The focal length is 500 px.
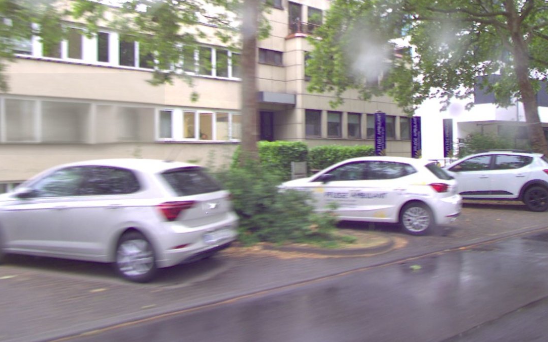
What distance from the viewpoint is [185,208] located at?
6.15 meters

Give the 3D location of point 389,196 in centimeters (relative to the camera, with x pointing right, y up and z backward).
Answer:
(222, -47, -968)

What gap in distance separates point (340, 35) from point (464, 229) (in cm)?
735

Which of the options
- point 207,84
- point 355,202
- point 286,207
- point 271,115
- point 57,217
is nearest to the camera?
point 57,217

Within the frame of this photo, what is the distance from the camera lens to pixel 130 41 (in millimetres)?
13752

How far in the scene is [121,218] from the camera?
6201 mm

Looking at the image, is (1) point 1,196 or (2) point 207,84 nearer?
(1) point 1,196

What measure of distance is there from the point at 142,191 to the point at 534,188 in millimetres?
10825

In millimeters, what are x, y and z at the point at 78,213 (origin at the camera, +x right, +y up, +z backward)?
(-2487, -508, -6457)

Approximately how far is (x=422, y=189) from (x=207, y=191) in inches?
182

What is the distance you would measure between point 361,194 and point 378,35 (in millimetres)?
7973

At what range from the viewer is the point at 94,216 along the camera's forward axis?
6.36 metres

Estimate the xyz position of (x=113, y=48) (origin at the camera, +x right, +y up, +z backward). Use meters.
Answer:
(-6.27, 4.59, -19.41)

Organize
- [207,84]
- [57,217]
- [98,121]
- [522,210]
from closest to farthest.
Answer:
[57,217] < [522,210] < [98,121] < [207,84]

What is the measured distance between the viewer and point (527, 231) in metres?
9.95

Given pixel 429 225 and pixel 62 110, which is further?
pixel 62 110

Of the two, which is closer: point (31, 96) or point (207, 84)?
point (31, 96)

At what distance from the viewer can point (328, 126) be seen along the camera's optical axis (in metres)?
27.5

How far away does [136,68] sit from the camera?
19.9 metres

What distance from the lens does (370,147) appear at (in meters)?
22.6

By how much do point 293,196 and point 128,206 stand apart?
3057 millimetres

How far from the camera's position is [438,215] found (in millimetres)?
9218

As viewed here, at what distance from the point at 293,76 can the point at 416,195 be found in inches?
641
